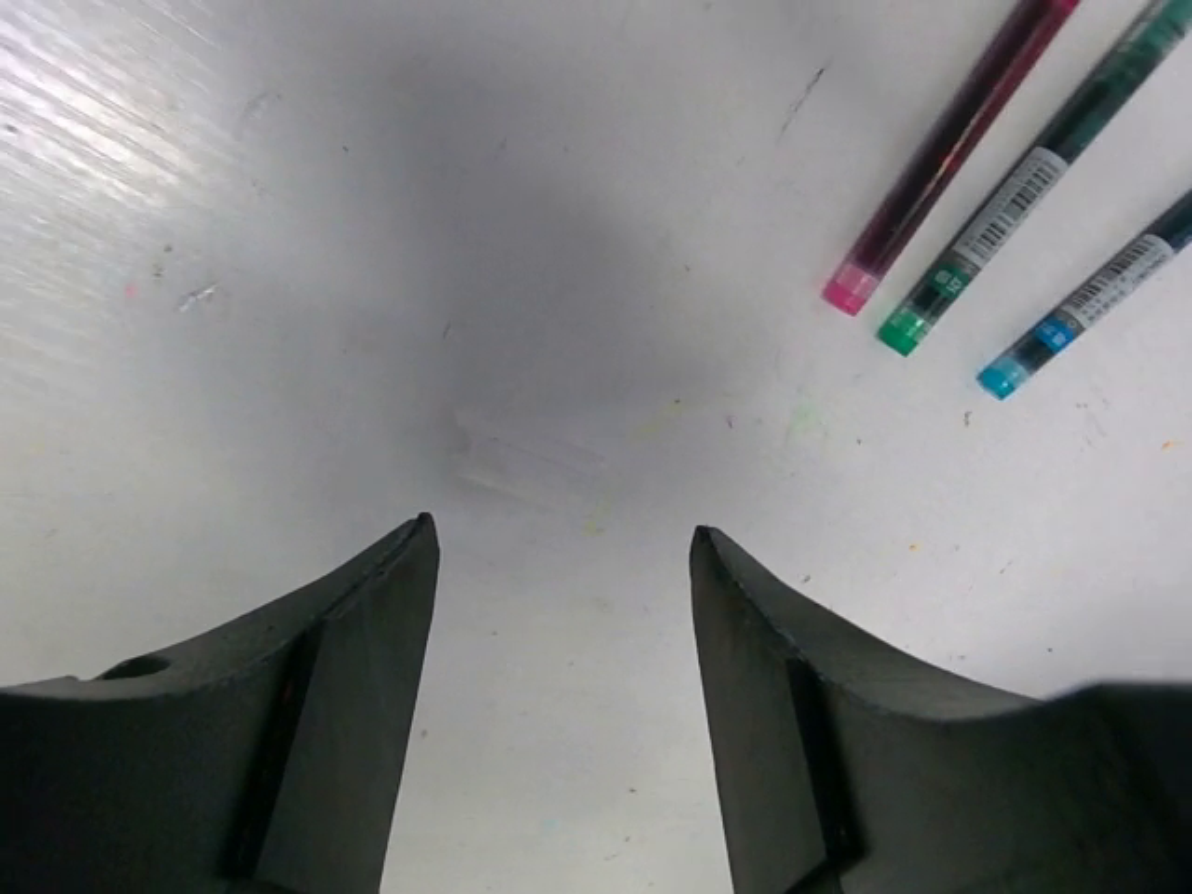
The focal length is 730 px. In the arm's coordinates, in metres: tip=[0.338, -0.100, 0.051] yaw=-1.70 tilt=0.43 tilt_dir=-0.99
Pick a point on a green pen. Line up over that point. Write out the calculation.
Green pen: pixel (978, 237)
Going straight down, the gripper lands at: (512, 422)
Offset right in the picture ≈ 0.121 m
Offset up in the picture ≈ 0.040 m
Picture right, in the arm's axes = (cos(yaw), sin(yaw)) = (cos(-1.70), sin(-1.70)) = (-0.129, -0.992)
Picture up, in the arm's axes = (-sin(yaw), cos(yaw)) = (0.992, -0.129)
Move = offset right * picture right + offset up * picture up = 0.121 * (-0.129, -0.992) + 0.040 * (0.992, -0.129) = (0.024, -0.125) m
Goal = tip + move = (0.338, -0.100) + (0.024, -0.125) = (0.362, -0.225) m
Length of the move = sqrt(0.024^2 + (-0.125)^2) = 0.127 m
Lined up to begin with (within 0.02 m)? 0.127 >= 0.02, so no
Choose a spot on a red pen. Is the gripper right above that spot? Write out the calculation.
Red pen: pixel (1032, 27)
Going straight down, the gripper lands at: (512, 422)
Offset right in the picture ≈ 0.118 m
Offset up in the picture ≈ 0.087 m
Picture right, in the arm's axes = (cos(yaw), sin(yaw)) = (cos(-1.70), sin(-1.70)) = (-0.129, -0.992)
Picture up, in the arm's axes = (-sin(yaw), cos(yaw)) = (0.992, -0.129)
Move = offset right * picture right + offset up * picture up = 0.118 * (-0.129, -0.992) + 0.087 * (0.992, -0.129) = (0.071, -0.128) m
Goal = tip + move = (0.338, -0.100) + (0.071, -0.128) = (0.409, -0.228) m
Length of the move = sqrt(0.071^2 + (-0.128)^2) = 0.146 m
Lined up (within 0.02 m)? 0.146 >= 0.02, so no
